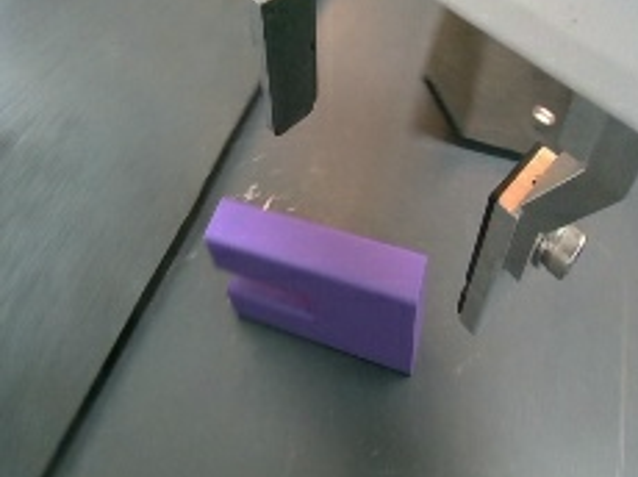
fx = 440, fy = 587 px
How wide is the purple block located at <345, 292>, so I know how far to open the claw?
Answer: 53 mm, roughly.
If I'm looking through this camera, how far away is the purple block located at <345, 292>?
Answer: That's 188 mm.
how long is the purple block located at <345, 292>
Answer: Maybe 98 mm.
